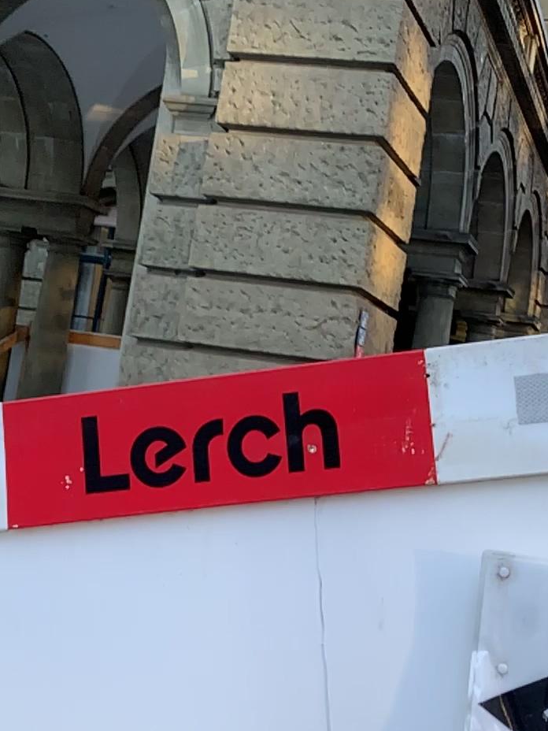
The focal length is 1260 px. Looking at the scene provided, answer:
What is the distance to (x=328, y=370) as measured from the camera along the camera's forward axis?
140 cm

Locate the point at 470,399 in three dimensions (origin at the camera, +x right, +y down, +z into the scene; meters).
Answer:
(0.21, 0.04, 1.34)

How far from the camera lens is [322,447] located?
1373 millimetres

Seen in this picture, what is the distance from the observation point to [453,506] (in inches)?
52.9

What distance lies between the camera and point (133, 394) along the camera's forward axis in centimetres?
145

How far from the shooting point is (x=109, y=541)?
4.75 feet

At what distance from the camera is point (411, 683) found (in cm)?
134

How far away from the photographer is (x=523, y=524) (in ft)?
4.35

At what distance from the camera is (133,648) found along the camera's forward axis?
1432mm

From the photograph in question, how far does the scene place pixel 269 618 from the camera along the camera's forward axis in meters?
1.39
